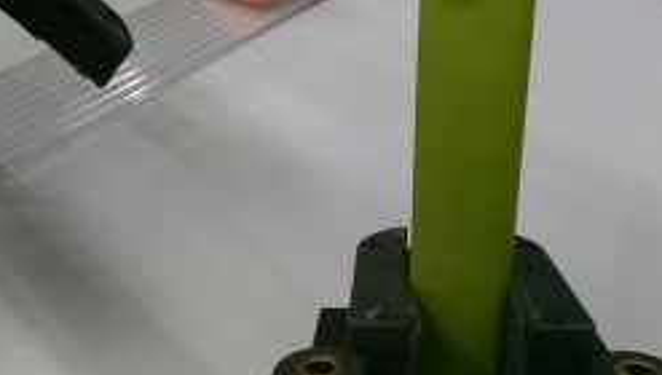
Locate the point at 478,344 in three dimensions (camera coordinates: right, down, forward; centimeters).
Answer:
(2.2, 2.3, 8.3)

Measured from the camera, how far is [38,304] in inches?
8.92

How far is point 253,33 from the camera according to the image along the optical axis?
0.367 meters

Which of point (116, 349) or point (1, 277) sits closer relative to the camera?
point (116, 349)

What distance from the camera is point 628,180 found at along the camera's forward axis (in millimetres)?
234

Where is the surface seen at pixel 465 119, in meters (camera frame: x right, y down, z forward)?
(0.018, -0.009, 0.076)

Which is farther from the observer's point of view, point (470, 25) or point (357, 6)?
point (357, 6)

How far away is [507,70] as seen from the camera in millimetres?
74

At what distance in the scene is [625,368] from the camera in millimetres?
65

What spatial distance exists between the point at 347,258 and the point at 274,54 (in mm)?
165

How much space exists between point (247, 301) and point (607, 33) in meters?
0.253

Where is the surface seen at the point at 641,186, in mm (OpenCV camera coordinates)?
(129, -1, 230)

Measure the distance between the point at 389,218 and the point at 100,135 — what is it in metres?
0.160

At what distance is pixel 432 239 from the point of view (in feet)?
0.265

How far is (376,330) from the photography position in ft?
0.240

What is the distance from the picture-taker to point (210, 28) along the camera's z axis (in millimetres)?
379

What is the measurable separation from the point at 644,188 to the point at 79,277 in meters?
0.229

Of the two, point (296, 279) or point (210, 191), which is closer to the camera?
point (296, 279)

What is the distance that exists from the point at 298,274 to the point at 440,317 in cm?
14.0

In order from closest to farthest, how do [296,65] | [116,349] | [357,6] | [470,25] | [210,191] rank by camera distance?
[470,25]
[116,349]
[210,191]
[296,65]
[357,6]

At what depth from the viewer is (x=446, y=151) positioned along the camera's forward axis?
0.078m

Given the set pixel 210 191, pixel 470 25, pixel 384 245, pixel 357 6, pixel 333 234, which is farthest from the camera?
pixel 357 6

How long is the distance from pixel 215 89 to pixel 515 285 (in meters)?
0.267
